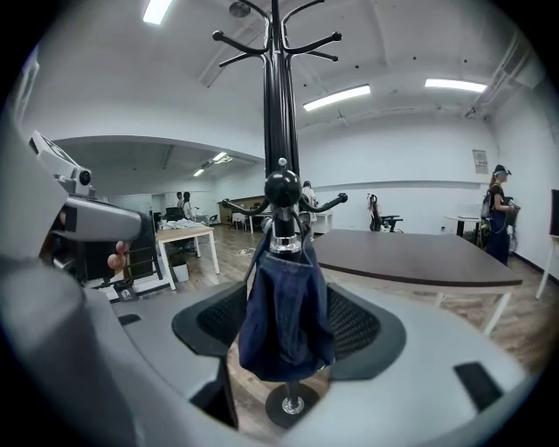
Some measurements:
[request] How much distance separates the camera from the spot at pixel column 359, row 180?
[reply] Approximately 2.81 m
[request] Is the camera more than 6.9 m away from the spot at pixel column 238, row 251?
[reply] No
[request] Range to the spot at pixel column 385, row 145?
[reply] Approximately 2.27 m
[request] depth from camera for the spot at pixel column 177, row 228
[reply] Approximately 1.97 m
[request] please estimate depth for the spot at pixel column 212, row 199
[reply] Approximately 5.74 m
